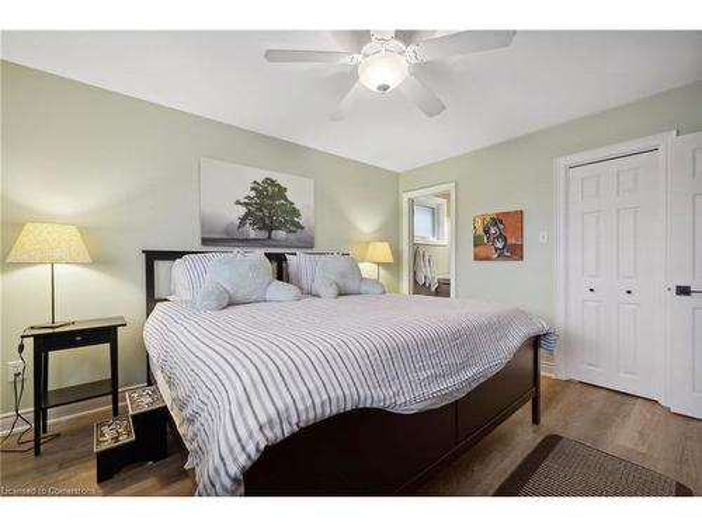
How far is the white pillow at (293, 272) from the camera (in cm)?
274.6
